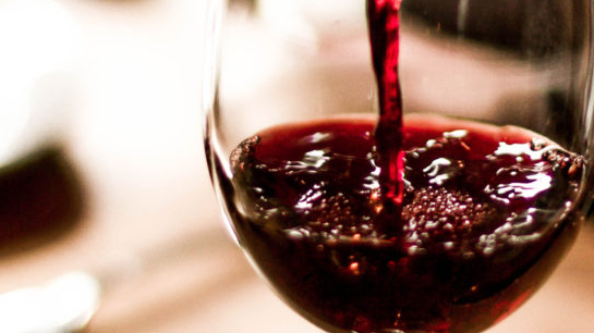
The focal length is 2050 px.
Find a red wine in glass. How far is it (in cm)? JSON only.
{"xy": [436, 237], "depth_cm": 45.1}
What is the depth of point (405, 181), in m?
0.465
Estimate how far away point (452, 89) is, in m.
0.485
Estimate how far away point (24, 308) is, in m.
0.594
